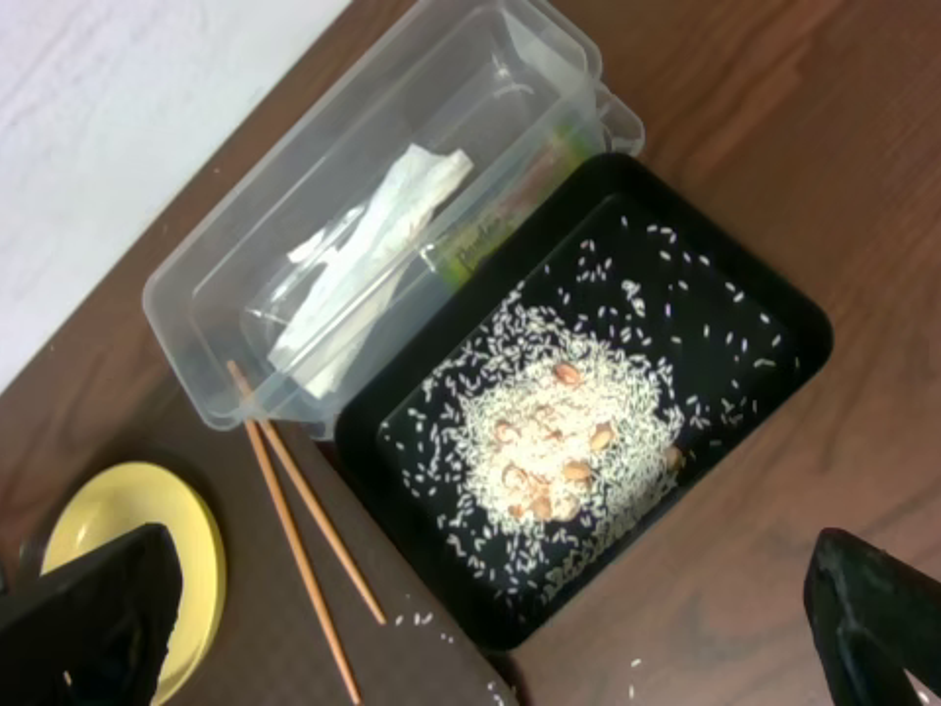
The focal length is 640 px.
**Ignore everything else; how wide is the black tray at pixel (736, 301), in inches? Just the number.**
7.5

